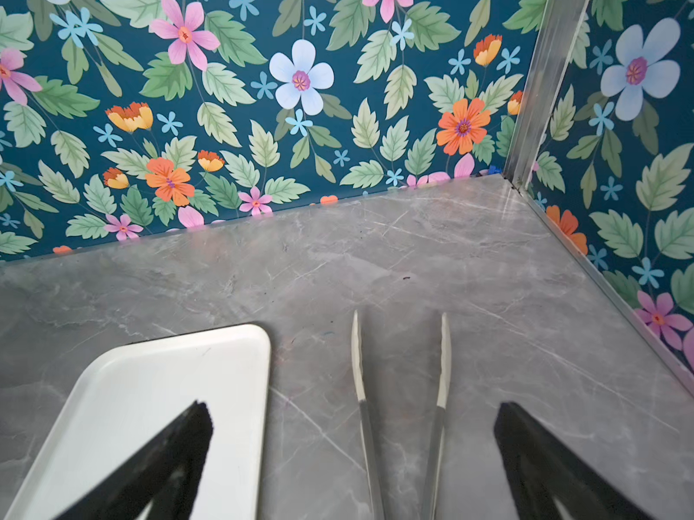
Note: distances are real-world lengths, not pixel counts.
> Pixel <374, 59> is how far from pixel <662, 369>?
45.6 centimetres
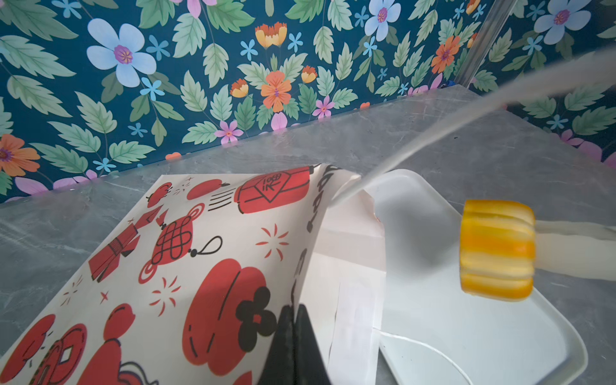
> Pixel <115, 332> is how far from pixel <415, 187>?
43.4 centimetres
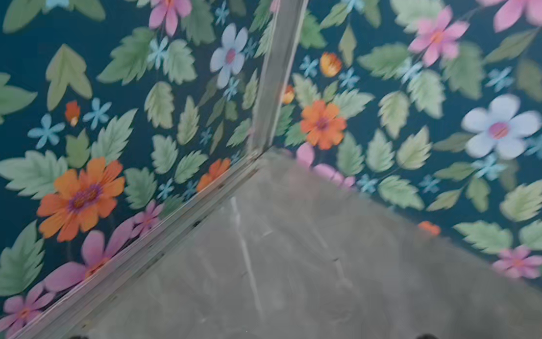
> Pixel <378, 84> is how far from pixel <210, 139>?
28.5 centimetres
